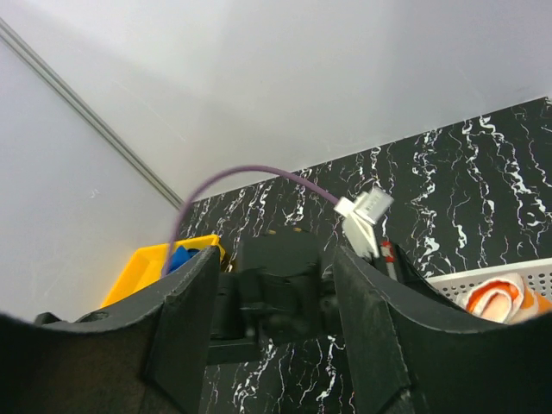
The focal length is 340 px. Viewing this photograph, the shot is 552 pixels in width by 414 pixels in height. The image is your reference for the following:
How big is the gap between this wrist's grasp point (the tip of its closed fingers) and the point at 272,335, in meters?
0.18

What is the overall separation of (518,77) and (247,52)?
1.954 feet

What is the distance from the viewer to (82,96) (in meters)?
1.01

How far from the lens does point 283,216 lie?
3.006ft

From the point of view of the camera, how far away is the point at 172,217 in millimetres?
1256

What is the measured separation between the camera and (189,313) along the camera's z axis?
0.331ft

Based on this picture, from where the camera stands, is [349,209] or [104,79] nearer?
[349,209]

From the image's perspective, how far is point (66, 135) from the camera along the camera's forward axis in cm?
98.3

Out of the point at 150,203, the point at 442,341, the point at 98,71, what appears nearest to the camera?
the point at 442,341

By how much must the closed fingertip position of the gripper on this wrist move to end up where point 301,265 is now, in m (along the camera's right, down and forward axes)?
(0.018, 0.021, 0.105)

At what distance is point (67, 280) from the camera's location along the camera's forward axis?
0.92 m

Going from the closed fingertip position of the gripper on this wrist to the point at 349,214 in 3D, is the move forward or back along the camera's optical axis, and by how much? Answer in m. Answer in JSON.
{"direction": "forward", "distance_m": 0.177}

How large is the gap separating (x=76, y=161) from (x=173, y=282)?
107.1 centimetres

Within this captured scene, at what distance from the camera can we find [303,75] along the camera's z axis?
80.7 centimetres

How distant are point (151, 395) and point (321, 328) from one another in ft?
0.81

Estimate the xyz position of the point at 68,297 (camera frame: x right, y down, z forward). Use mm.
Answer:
(-575, 238, 912)

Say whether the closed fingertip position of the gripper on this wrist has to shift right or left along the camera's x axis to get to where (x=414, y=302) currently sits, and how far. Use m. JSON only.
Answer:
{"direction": "right", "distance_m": 0.036}

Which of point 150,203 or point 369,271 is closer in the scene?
point 369,271

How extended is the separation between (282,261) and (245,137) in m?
0.78

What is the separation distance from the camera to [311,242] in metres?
0.27

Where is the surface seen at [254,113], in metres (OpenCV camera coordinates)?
(-0.067, -0.265, 0.919)

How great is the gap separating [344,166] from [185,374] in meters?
0.87

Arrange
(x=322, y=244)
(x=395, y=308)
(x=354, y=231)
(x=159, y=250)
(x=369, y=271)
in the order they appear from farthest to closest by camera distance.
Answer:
(x=159, y=250) > (x=322, y=244) > (x=354, y=231) > (x=369, y=271) > (x=395, y=308)

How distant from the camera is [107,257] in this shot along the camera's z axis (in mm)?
1024

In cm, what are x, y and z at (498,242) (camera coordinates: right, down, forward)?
(36.5, 5.3, 55.8)

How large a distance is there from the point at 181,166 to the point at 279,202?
396mm

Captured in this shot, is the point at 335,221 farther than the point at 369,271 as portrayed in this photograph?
Yes
